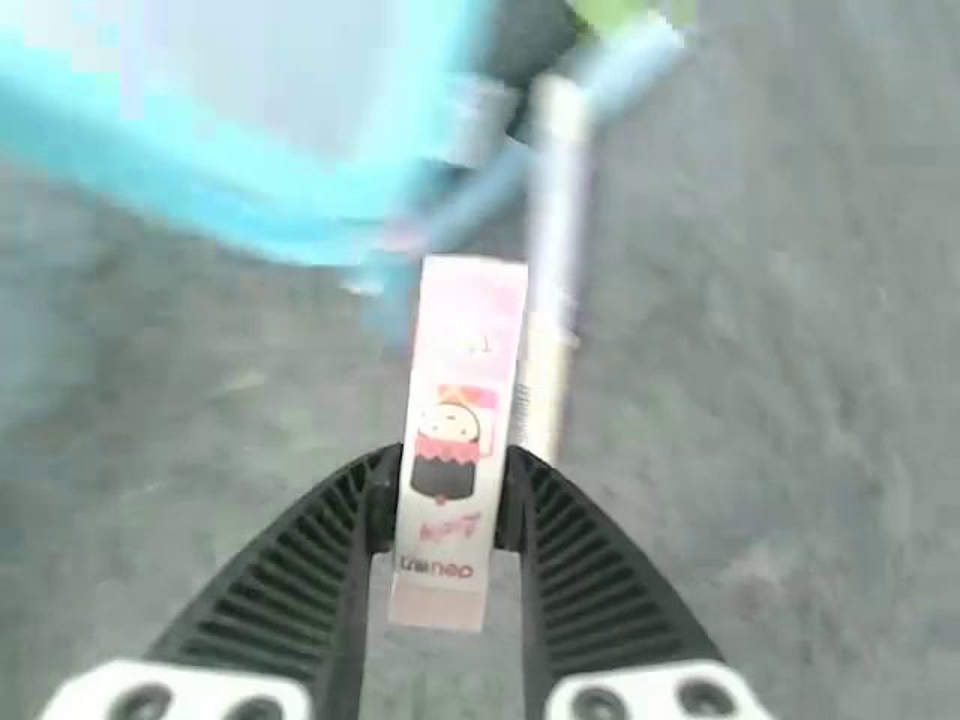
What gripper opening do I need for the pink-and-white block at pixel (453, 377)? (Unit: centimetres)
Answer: 1.7
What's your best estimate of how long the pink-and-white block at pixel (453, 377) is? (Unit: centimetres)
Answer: 6.7
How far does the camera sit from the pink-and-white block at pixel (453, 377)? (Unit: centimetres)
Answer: 11.6
